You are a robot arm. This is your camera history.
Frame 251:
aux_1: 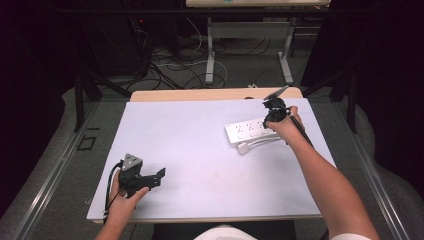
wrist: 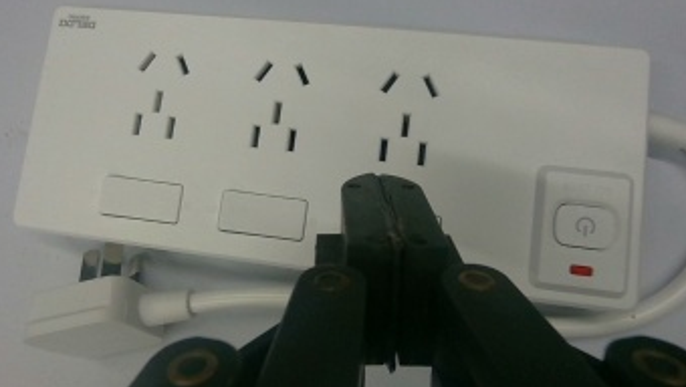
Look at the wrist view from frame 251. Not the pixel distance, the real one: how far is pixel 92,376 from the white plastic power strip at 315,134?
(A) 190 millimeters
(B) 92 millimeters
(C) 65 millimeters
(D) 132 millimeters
D
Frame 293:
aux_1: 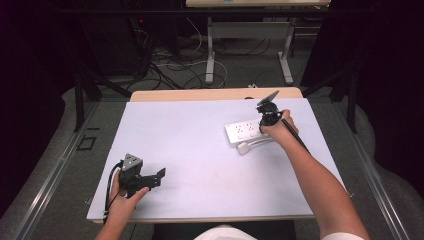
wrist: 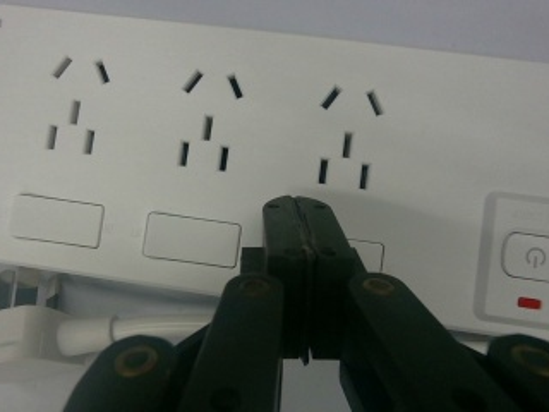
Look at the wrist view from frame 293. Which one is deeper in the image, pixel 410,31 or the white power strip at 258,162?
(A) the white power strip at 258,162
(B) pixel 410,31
B
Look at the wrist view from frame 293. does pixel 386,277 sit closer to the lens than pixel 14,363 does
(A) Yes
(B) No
A
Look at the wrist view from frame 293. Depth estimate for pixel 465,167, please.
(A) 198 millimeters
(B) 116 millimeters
B
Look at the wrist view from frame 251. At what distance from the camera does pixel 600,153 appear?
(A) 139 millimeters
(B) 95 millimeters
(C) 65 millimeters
A
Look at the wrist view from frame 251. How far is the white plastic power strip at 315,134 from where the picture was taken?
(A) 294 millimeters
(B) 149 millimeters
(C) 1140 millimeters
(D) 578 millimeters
B
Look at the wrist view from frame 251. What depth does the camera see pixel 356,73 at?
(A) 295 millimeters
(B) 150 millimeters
B
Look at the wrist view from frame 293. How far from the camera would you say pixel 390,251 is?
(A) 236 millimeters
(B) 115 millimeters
B
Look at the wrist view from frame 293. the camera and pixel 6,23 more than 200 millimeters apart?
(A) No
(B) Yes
A
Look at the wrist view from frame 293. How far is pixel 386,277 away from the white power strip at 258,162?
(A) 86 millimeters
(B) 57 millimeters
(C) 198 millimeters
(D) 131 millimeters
B
